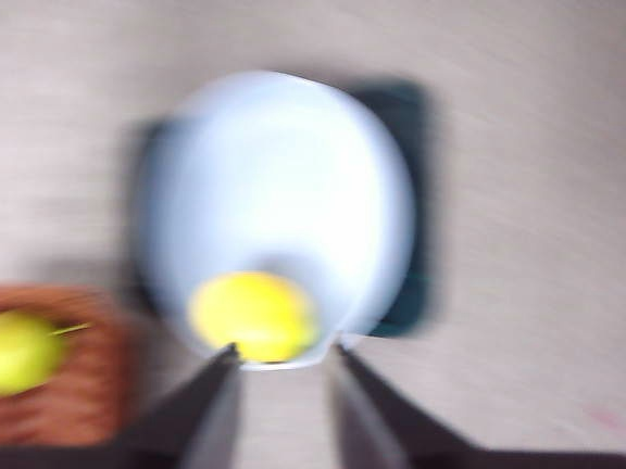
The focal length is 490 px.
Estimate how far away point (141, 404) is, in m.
0.423
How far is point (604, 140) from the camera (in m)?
0.261
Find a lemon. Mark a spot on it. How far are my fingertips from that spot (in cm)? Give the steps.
Where the fingertips would meet: pixel (290, 376), depth: about 12.3 cm
Lemon: pixel (251, 315), depth: about 29.8 cm
Ahead = object depth - fingertip depth = 29.8 - 12.3 = 17.5 cm
Right of the fingertips: about -2.2 cm
Down from the fingertips: about 0.5 cm
Total distance = sqrt(ahead^2 + right^2 + down^2) = sqrt(17.5^2 + (-2.2)^2 + 0.5^2) = 17.6 cm
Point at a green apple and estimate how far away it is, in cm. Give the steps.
Pixel: (7, 352)
Opposite edges: (15, 394), (28, 313)
Span in the image = sqrt((28 - 15)^2 + (394 - 313)^2) = 82 px
Real span: about 6.9 cm
Depth = focal length * real span / span in the image = 490 * 6.9 / 82 = 41.2 cm
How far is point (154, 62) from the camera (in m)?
0.431
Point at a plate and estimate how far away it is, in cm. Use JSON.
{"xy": [289, 163], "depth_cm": 34.7}
